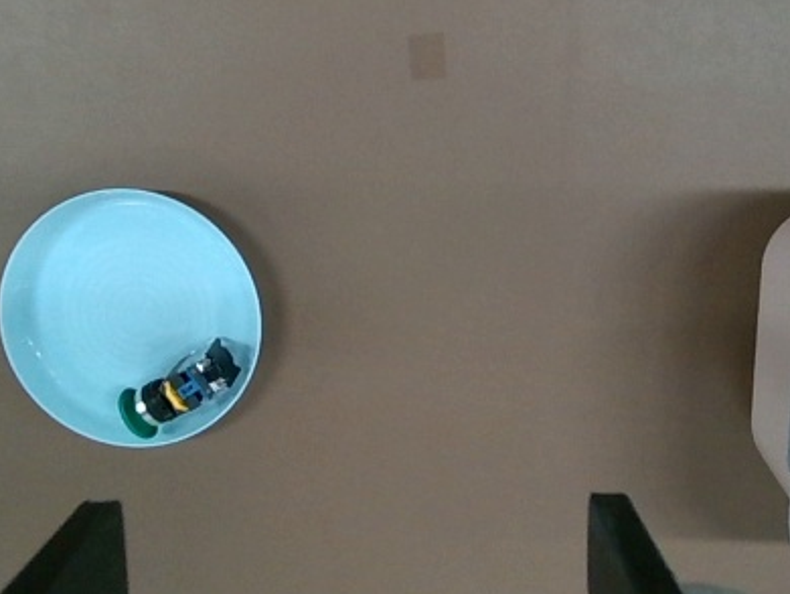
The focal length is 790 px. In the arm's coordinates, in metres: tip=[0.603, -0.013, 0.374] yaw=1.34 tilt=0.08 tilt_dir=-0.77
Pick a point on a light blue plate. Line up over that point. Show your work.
Light blue plate: at (124, 282)
Where the gripper would land: (421, 217)
Error right in the image ≈ -0.211 m
Error up in the image ≈ -0.045 m
Image right, in the arm's axes = (cos(yaw), sin(yaw)) = (cos(1.34), sin(1.34)) = (0.229, 0.973)
Image up, in the arm's axes = (-sin(yaw), cos(yaw)) = (-0.973, 0.229)
Move = error right * image right + error up * image up = -0.211 * (0.229, 0.973) + (-0.045) * (-0.973, 0.229) = (-0.005, -0.216) m
Goal = tip + move = (0.603, -0.013) + (-0.005, -0.216) = (0.598, -0.229) m
Distance to move = sqrt((-0.005)^2 + (-0.216)^2) = 0.216 m
Lined up before moving (within 0.02 m)? 0.216 >= 0.02, so no
